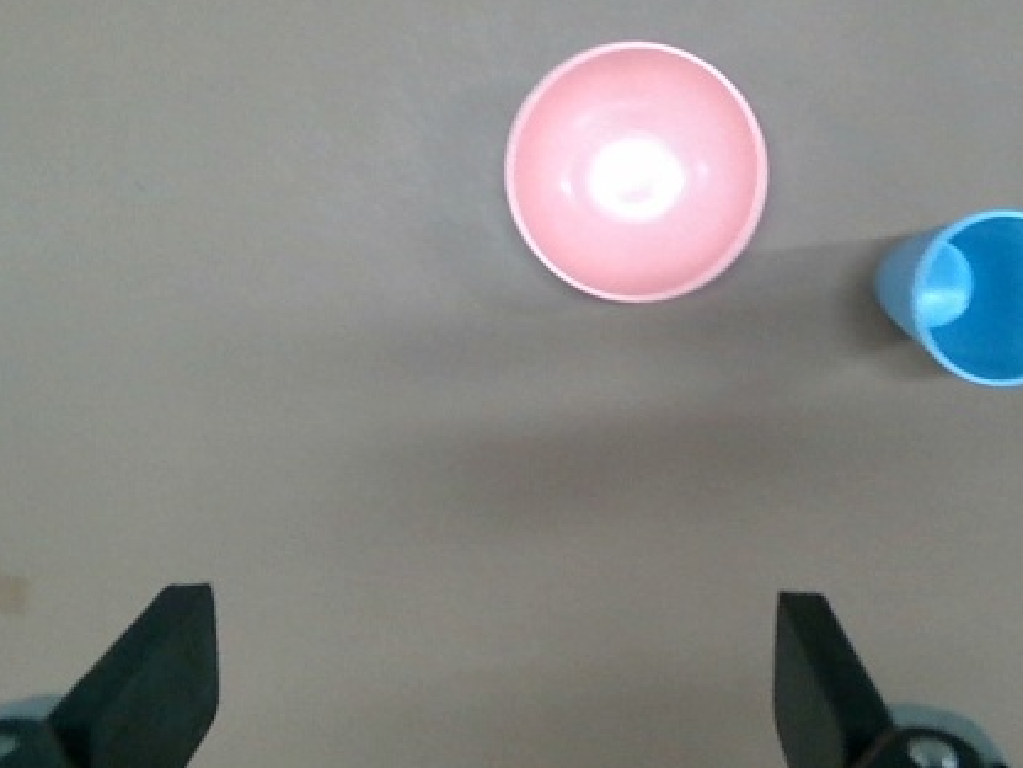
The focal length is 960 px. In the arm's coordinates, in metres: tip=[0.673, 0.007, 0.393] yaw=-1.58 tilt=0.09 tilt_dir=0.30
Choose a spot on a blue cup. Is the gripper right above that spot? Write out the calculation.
Blue cup: at (994, 291)
Where the gripper would land: (562, 349)
Error right in the picture ≈ 0.240 m
Error up in the picture ≈ 0.034 m
Picture right, in the arm's axes = (cos(yaw), sin(yaw)) = (cos(-1.58), sin(-1.58)) = (-0.009, -1.000)
Picture up, in the arm's axes = (-sin(yaw), cos(yaw)) = (1.000, -0.009)
Move = error right * picture right + error up * picture up = 0.240 * (-0.009, -1.000) + 0.034 * (1.000, -0.009) = (0.032, -0.240) m
Goal = tip + move = (0.673, 0.007) + (0.032, -0.240) = (0.705, -0.233) m
Distance to move = sqrt(0.032^2 + (-0.240)^2) = 0.242 m
Lined up (within 0.02 m)? 0.242 >= 0.02, so no
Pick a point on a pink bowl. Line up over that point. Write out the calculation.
Pink bowl: at (635, 148)
Where the gripper would land: (562, 349)
Error right in the picture ≈ 0.043 m
Error up in the picture ≈ 0.115 m
Picture right, in the arm's axes = (cos(yaw), sin(yaw)) = (cos(-1.58), sin(-1.58)) = (-0.009, -1.000)
Picture up, in the arm's axes = (-sin(yaw), cos(yaw)) = (1.000, -0.009)
Move = error right * picture right + error up * picture up = 0.043 * (-0.009, -1.000) + 0.115 * (1.000, -0.009) = (0.115, -0.044) m
Goal = tip + move = (0.673, 0.007) + (0.115, -0.044) = (0.788, -0.037) m
Distance to move = sqrt(0.115^2 + (-0.044)^2) = 0.123 m
Lined up already (within 0.02 m)? 0.123 >= 0.02, so no
